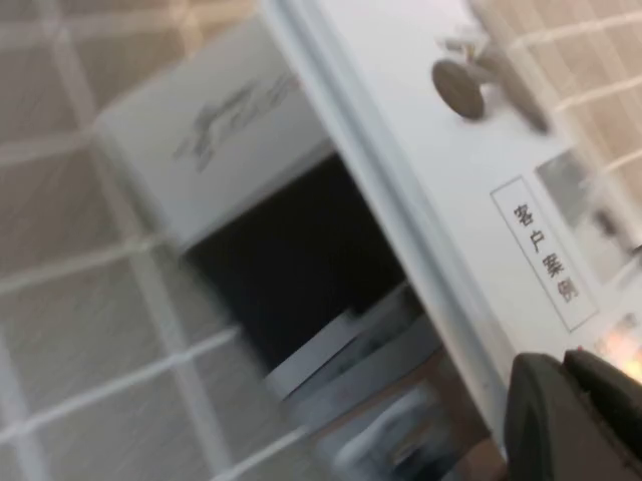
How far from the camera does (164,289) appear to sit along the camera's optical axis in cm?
23.4

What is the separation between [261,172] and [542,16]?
10.56 inches

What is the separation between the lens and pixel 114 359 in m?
0.22

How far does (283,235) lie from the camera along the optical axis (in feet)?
0.83

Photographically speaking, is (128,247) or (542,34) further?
(542,34)

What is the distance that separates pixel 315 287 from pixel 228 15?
0.14 meters

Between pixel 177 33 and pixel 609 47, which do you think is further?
pixel 609 47

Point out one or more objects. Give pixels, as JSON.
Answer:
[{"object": "white cover", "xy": [442, 169]}]

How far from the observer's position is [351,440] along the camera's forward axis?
0.770 ft

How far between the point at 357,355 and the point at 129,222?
0.10m

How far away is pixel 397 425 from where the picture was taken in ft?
0.80

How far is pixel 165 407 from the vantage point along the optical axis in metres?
0.22

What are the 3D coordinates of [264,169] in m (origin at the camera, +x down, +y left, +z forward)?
(-0.034, 0.023, 0.260)

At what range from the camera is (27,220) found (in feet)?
0.73

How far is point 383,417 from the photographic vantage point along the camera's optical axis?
9.58 inches

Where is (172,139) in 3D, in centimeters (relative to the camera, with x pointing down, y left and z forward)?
(-4.5, 6.0, 24.9)

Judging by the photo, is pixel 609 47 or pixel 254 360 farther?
pixel 609 47

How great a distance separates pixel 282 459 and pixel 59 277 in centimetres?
10.6
